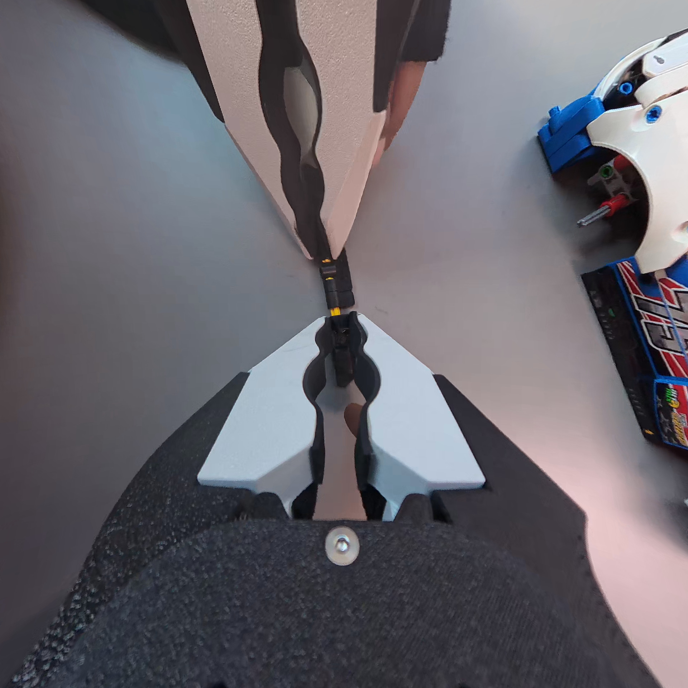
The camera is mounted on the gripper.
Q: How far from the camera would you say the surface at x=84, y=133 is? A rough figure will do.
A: ~15 centimetres
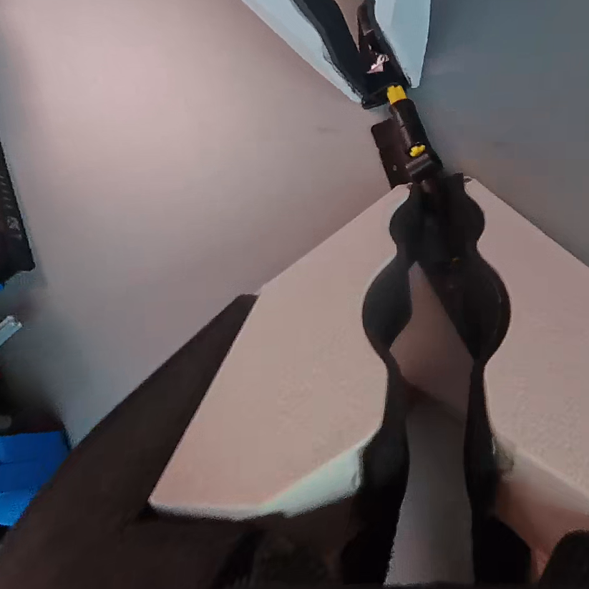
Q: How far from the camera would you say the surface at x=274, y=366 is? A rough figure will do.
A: ~9 centimetres
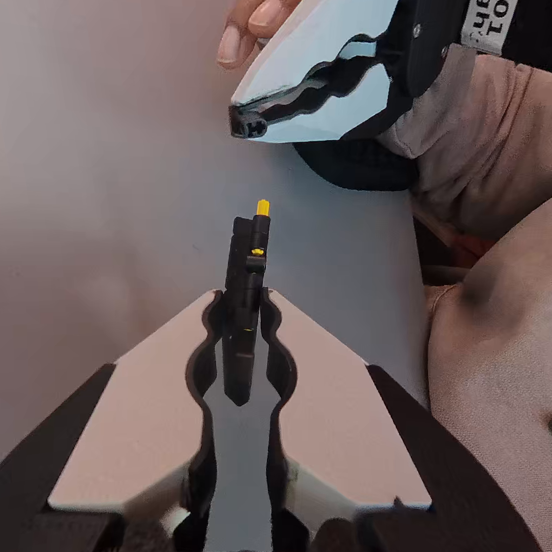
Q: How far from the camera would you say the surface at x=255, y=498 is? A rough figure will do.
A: ~15 centimetres
